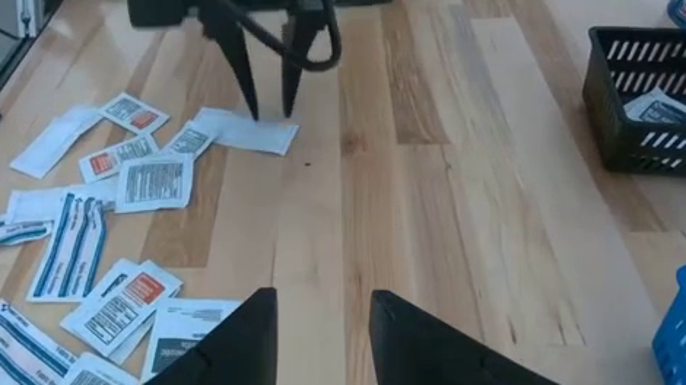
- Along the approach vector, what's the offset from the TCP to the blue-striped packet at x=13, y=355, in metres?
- 0.137 metres
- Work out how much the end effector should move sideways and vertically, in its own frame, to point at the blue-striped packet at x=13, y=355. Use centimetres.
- left by 16.8 centimetres; down by 11.4 centimetres
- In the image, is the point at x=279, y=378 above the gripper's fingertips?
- no
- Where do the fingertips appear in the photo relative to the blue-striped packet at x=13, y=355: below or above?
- above
